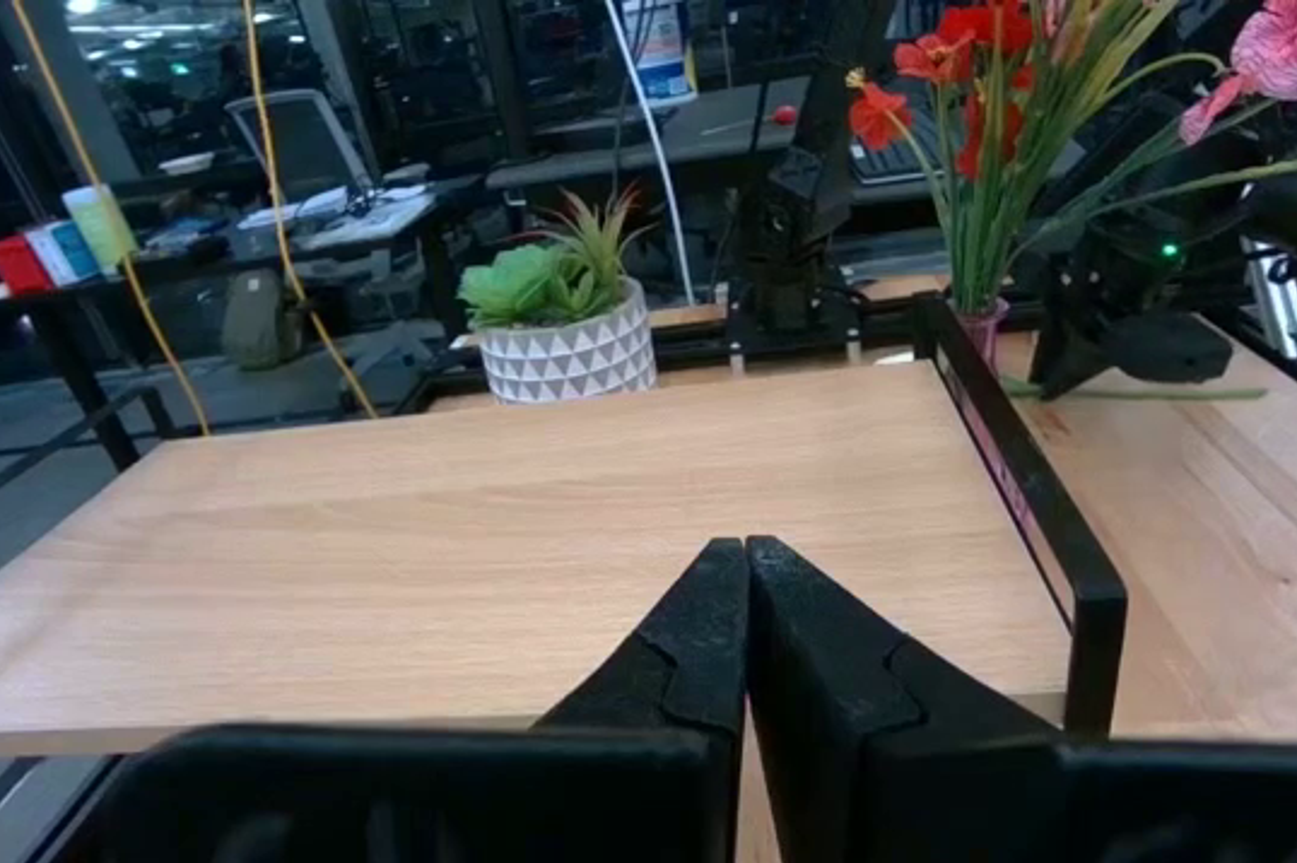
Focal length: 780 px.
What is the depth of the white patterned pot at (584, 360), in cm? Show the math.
Physical size: about 12.7 cm
Edges: (482, 357), (649, 331)
Size in pixels = sqrt((649 - 482)^2 + (357 - 331)^2) = 169 px
Distance from the camera = focal length * physical size / size in pixels = 780 * 12.7 / 169 = 58.6 cm
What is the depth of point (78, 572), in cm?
31.7
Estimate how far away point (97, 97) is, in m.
3.320
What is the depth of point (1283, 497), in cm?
45.8
